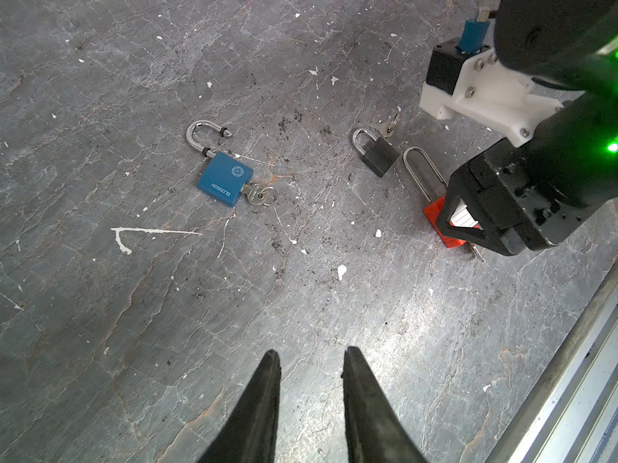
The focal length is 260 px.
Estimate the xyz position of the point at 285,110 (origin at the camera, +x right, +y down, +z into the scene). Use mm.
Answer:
(-24, -118, 265)

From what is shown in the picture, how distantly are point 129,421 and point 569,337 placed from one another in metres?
0.405

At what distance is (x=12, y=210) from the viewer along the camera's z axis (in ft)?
0.672

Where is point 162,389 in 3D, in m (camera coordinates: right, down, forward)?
(-0.108, 0.108, 0.198)

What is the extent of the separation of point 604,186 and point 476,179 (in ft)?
0.201

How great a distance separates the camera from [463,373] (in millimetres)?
239

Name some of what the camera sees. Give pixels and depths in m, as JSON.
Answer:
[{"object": "small black padlock", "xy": [377, 154], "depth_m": 0.261}, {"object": "key", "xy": [259, 195], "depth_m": 0.236}, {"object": "blue padlock", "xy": [225, 178], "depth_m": 0.224}]

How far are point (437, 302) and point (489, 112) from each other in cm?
15.9

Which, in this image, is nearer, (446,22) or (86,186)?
(86,186)

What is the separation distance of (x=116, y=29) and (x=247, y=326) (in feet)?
0.977

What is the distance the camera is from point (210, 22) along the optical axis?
272 millimetres

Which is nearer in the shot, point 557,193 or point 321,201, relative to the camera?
point 557,193

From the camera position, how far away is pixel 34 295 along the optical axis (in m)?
0.196

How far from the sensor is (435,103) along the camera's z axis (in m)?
0.202

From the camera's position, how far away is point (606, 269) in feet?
0.967

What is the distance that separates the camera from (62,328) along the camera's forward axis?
0.195m

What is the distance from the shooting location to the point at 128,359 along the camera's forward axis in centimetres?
19.8
